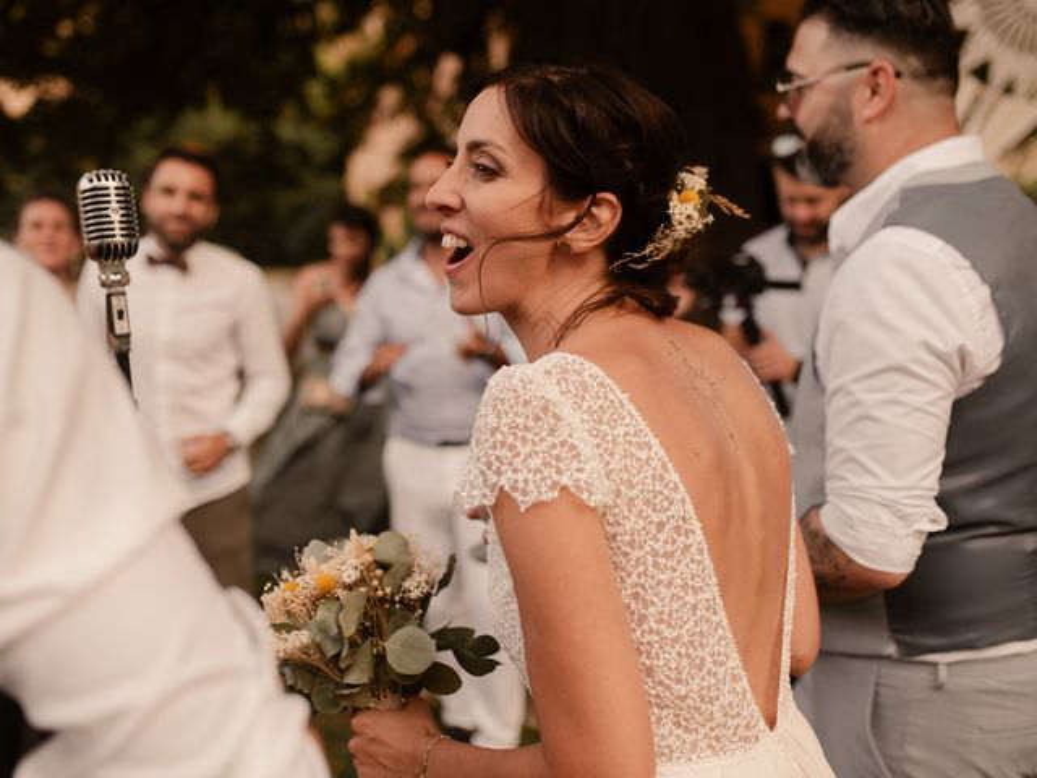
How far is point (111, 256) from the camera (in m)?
2.162
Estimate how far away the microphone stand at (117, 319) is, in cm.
214.6
